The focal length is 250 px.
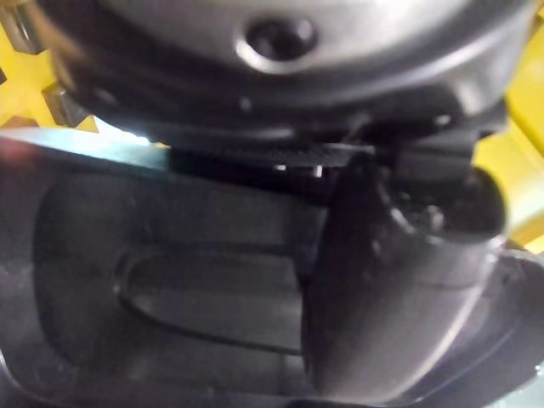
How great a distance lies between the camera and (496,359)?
142 mm

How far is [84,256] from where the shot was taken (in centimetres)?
10.6

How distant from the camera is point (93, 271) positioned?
109 mm

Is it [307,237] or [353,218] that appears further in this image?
[307,237]

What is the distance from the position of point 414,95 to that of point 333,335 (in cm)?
6.3

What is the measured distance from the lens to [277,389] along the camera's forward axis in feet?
0.430

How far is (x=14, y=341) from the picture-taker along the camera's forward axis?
0.383 feet

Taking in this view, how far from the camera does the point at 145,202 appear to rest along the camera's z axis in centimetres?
9.6

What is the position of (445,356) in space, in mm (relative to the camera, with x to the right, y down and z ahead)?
(92, 79, 145)

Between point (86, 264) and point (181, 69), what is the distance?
103 mm

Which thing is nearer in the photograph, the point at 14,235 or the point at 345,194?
the point at 345,194

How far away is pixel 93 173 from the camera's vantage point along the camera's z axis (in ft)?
0.301

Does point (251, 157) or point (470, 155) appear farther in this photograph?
point (251, 157)

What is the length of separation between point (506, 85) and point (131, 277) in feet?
0.433

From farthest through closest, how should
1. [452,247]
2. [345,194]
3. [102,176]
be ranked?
[102,176], [345,194], [452,247]

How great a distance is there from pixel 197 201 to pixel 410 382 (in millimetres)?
87

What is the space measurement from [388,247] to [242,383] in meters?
0.117

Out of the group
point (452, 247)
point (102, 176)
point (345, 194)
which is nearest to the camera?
point (452, 247)

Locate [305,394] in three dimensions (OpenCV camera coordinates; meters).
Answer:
(0.011, 0.091, 0.132)

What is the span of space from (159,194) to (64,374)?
116 mm

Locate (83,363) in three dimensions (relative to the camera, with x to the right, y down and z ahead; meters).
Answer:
(-0.101, 0.073, 0.127)

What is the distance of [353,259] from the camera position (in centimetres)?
6.3

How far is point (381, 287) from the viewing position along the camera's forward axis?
5.7 cm
